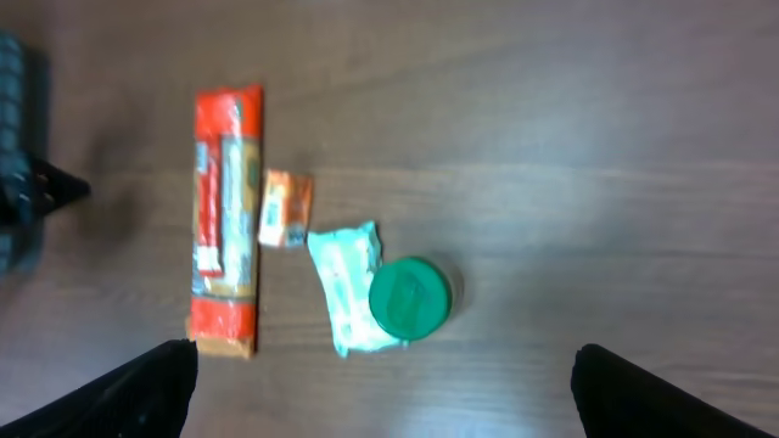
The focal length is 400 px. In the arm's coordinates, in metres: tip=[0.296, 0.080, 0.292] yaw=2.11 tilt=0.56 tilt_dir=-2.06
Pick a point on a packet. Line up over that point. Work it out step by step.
Packet: at (345, 250)
Spot straight below the gripper: (482, 268)
Offset right in the image ≈ -0.133 m
Offset up in the image ≈ 0.015 m
Image right, in the arm's axes = (cos(yaw), sin(yaw)) = (cos(2.11), sin(2.11)) = (-0.513, 0.858)
Image up, in the arm's axes = (-sin(yaw), cos(yaw)) = (-0.858, -0.513)
Move = offset right · image right + offset up · image up = -0.133 · (-0.513, 0.858) + 0.015 · (-0.858, -0.513) = (0.055, -0.122) m
Target = tip + move = (0.296, 0.080) + (0.055, -0.122) = (0.351, -0.042) m
Distance to move = √(0.055² + (-0.122)²) = 0.134 m
Already lined up (within 0.02 m)? 0.134 ≥ 0.02, so no
